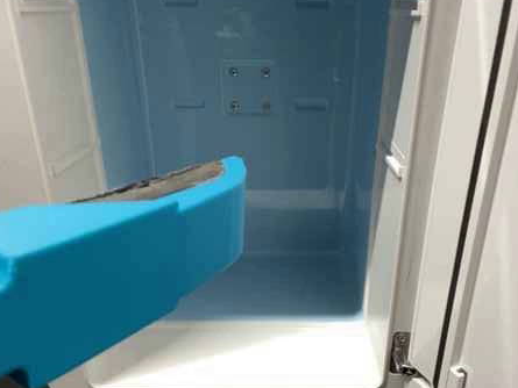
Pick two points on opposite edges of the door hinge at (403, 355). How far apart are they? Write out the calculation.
Physical span ≈ 2.7 cm
Endpoints: (403, 332), (403, 373)
Span in pixels = 373 - 332 = 41 px
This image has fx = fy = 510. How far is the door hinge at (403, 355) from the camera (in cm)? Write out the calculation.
Distance from the camera = focal length × physical span / span in pixels = 510 × 2.7 / 41 = 33.6 cm
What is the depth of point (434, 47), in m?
0.272
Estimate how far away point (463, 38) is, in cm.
25.9
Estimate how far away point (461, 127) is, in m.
0.268
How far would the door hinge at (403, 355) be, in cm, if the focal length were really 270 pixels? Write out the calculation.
Distance from the camera = focal length × physical span / span in pixels = 270 × 2.7 / 41 = 17.8 cm
